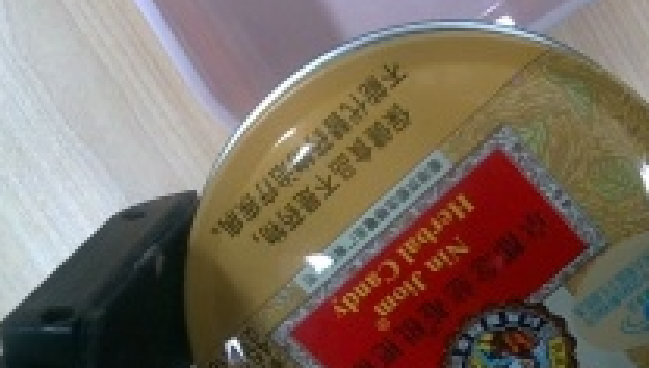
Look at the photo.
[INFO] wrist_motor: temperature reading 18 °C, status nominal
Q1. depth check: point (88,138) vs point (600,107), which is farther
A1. That's point (88,138).

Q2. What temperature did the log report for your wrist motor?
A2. The log reported a wrist motor temperature of 18 °C.

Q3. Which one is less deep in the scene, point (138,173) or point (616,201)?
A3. Point (616,201) is closer to the camera.

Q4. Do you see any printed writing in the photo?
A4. Yes, there is printed writing in view.

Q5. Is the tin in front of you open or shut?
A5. Shut

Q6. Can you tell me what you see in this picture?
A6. A round gold tin with a red label is next to a black gripper part on a light wooden surface, with the edge of a pale translucent pinkish container behind it.

